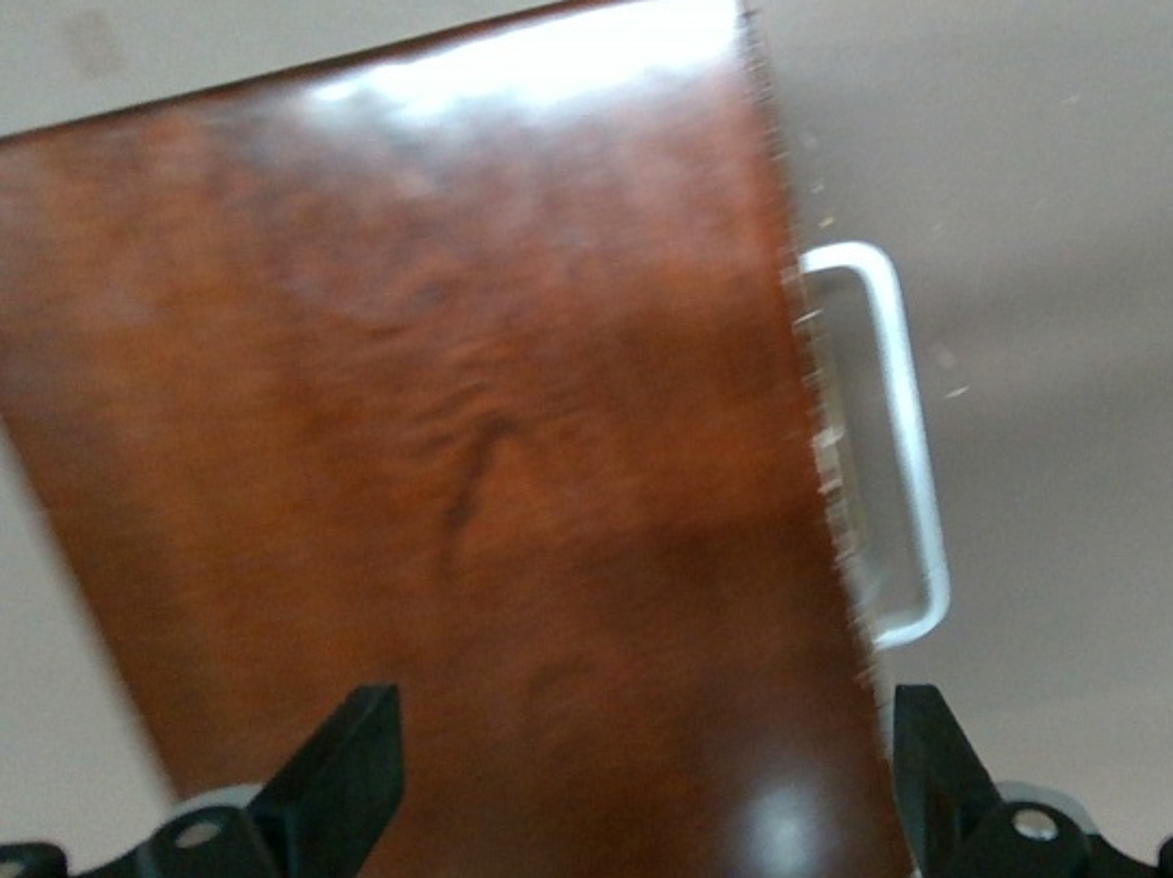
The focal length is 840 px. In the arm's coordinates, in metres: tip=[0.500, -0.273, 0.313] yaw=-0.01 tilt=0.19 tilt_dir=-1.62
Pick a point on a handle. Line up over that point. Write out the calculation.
Handle: pixel (851, 256)
Spot straight below the gripper: (670, 483)
Offset right in the picture ≈ 0.092 m
Offset up in the picture ≈ 0.044 m
Picture right, in the arm's axes = (cos(yaw), sin(yaw)) = (cos(-0.01), sin(-0.01)) = (1.000, -0.010)
Picture up, in the arm's axes = (-sin(yaw), cos(yaw)) = (0.010, 1.000)
Move = offset right * picture right + offset up * picture up = 0.092 * (1.000, -0.010) + 0.044 * (0.010, 1.000) = (0.092, 0.043) m
New position = tip + move = (0.500, -0.273) + (0.092, 0.043) = (0.592, -0.230) m
Length of the move = sqrt(0.092^2 + 0.043^2) = 0.102 m
Lined up already (within 0.02 m)? 0.102 >= 0.02, so no
